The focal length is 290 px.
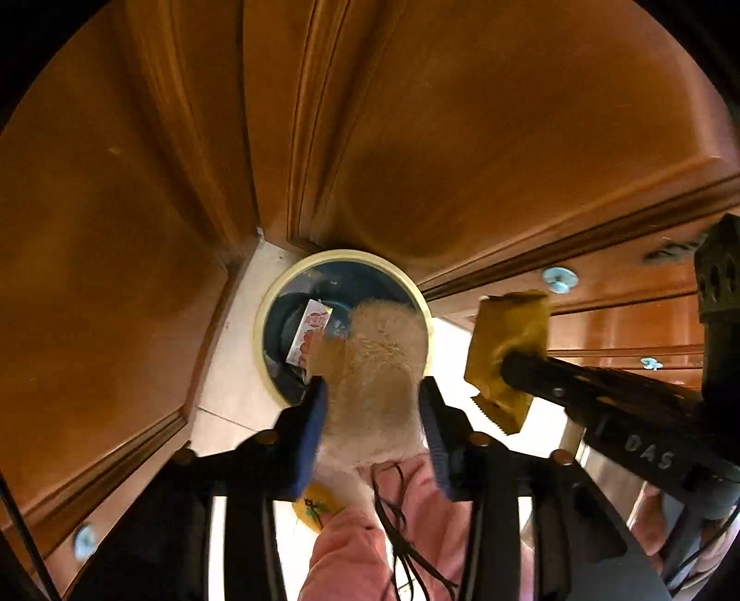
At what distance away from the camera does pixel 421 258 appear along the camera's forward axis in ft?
1.173

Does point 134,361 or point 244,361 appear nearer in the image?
point 134,361

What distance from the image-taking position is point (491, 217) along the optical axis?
0.727 ft

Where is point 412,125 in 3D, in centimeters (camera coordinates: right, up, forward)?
(3.0, 12.7, 16.1)

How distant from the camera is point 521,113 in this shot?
0.115 m

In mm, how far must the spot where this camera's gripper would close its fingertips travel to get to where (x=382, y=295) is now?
328

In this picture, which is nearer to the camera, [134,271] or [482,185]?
[134,271]

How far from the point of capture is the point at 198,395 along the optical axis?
0.466m

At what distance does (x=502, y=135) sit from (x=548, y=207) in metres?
0.072

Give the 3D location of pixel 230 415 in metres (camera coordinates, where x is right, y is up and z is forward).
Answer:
(-0.284, -0.211, 0.513)

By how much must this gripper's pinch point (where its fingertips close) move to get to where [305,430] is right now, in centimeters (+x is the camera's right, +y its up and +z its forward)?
(-2.0, -0.2, -4.7)

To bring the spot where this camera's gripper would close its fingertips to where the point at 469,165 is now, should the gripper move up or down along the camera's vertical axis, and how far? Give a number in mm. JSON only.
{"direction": "up", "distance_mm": 141}

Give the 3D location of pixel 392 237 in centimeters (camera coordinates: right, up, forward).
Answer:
(3.0, 9.2, 33.7)

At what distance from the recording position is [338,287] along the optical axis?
1.595 feet

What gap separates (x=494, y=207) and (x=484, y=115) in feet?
0.296

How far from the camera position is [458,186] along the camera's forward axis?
205 millimetres

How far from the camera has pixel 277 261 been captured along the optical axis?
1.834ft

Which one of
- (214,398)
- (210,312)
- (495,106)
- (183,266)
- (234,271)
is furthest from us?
(214,398)

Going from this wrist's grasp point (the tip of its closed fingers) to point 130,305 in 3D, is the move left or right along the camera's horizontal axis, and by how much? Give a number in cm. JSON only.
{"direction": "left", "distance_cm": 17.9}

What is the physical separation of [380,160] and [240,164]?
15.6 centimetres

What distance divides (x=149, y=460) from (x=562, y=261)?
500mm

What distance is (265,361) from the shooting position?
0.337m

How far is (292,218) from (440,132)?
0.274m

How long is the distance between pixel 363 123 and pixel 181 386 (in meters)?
0.399

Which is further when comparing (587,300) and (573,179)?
(587,300)

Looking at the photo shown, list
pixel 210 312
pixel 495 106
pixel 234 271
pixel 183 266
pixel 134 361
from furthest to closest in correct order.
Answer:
pixel 234 271, pixel 210 312, pixel 183 266, pixel 134 361, pixel 495 106

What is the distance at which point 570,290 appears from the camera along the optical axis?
0.826 ft
